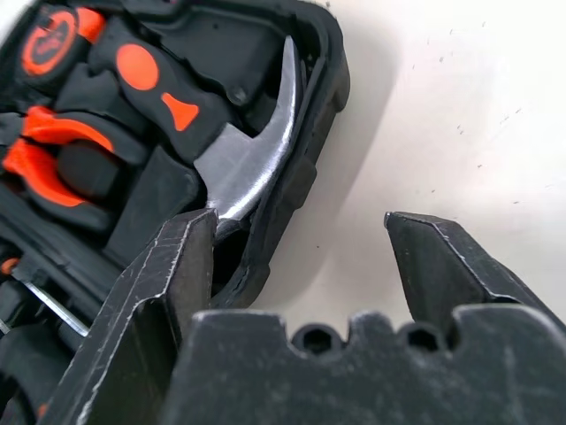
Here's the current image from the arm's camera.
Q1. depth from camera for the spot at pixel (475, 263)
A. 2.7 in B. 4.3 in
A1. A

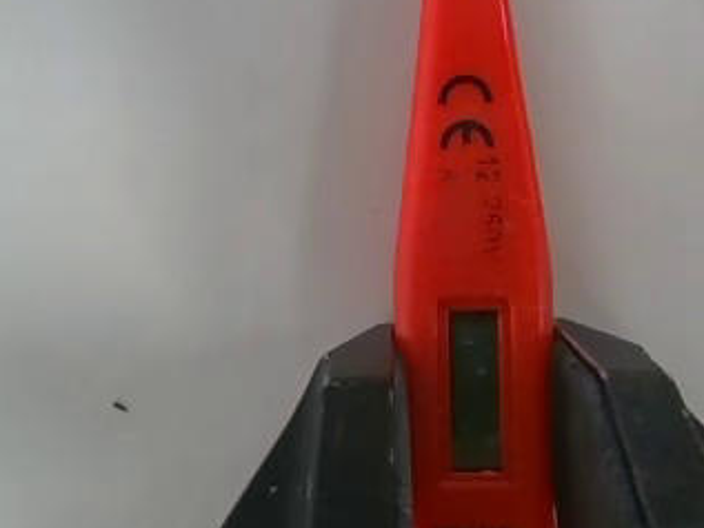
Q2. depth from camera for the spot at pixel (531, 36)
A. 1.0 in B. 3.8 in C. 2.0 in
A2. B

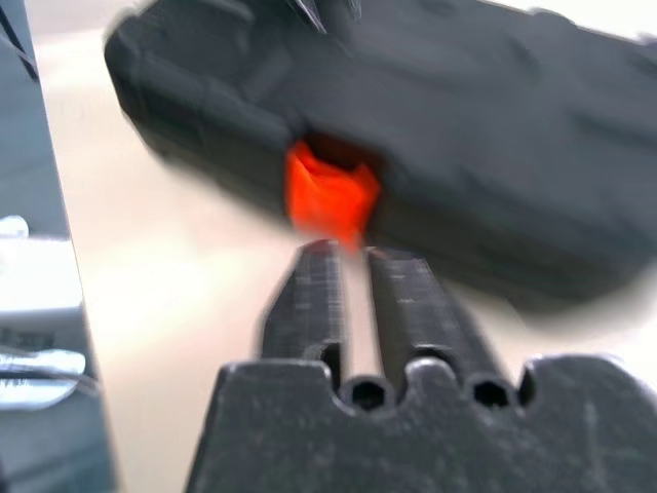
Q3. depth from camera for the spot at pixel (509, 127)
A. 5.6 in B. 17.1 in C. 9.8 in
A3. A

